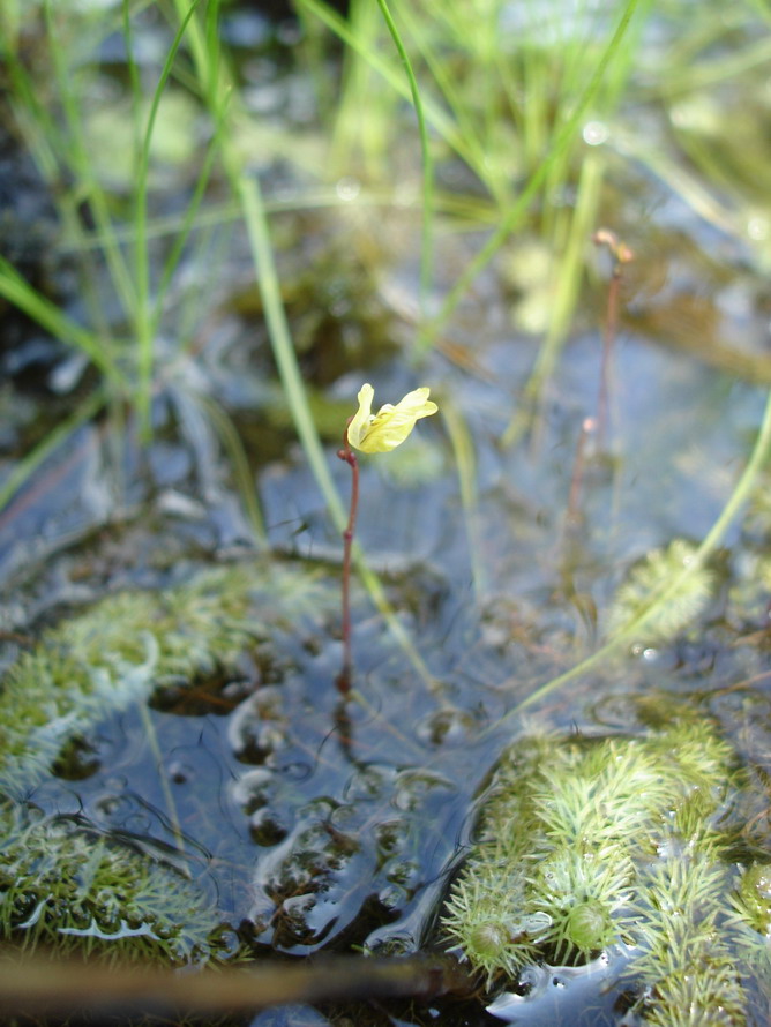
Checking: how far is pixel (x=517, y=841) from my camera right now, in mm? Somewhere near 183 millimetres.
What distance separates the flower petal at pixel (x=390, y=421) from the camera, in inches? I'd say 6.6 inches.
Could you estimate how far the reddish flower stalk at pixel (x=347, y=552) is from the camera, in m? 0.192 metres, roughly.
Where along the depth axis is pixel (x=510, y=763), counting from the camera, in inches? Around 7.7 inches.
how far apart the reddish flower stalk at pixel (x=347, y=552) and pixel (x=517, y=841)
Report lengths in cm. Around 5.4 centimetres.
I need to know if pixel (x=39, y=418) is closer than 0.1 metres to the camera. no
